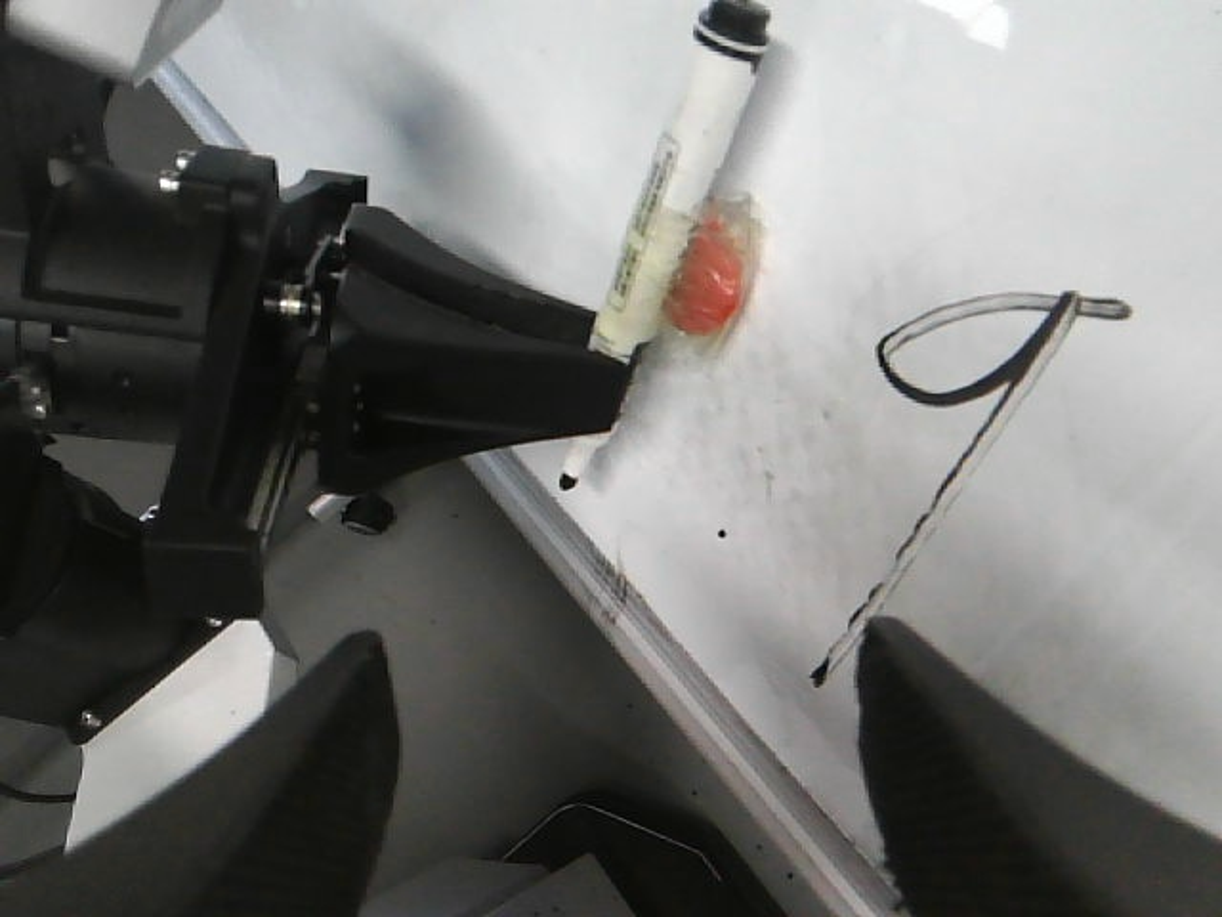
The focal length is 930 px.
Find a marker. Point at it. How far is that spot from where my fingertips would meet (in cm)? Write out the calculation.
Where the fingertips would meet: at (623, 692), depth ≈ 11.7 cm
Marker: at (732, 29), depth ≈ 18.5 cm
Forward = object depth − fingertip depth = 18.5 − 11.7 = 6.8 cm
Right of the fingertips ≈ 2.2 cm
Down from the fingertips ≈ -11.2 cm
Straight-line distance = √(forward² + right² + down²) = √(6.8² + 2.2² + (-11.2)²) = 13.3 cm
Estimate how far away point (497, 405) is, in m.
0.226
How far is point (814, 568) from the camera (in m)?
0.232
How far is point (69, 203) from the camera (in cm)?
19.2
